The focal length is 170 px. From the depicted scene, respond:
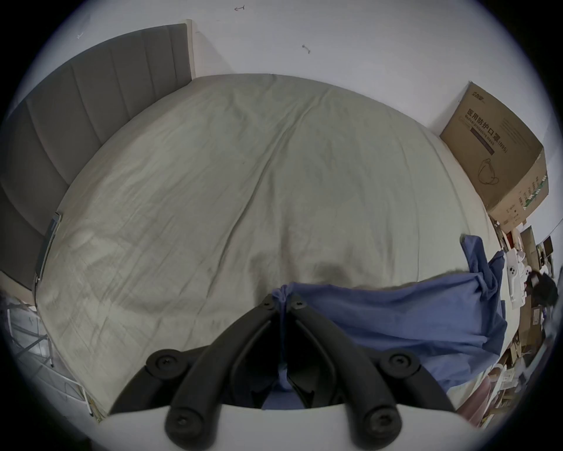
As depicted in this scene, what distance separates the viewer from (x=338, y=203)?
21.4cm

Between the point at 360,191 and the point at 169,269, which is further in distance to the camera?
the point at 360,191

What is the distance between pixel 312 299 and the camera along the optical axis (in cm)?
15.5

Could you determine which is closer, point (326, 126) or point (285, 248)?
point (285, 248)

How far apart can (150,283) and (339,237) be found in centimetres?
22.2

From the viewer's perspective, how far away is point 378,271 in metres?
0.17

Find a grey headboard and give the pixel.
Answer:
[91, 122]

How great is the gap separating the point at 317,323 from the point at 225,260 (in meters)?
0.12

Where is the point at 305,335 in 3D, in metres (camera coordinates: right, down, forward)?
(0.011, 0.051, 0.068)

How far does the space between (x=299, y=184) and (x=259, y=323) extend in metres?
0.18

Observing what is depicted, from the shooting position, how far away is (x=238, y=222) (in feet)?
0.61

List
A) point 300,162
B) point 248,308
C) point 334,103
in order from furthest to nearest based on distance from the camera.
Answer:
point 334,103 → point 300,162 → point 248,308

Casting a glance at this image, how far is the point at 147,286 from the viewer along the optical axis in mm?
135

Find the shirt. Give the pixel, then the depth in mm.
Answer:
(396,314), 149 mm

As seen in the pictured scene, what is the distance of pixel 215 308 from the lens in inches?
5.45

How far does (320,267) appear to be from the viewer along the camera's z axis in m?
0.17

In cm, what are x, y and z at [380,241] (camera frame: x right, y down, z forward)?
(12.8, 2.0, 19.3)

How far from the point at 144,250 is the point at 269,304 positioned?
0.554 feet

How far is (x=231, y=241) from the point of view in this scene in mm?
173
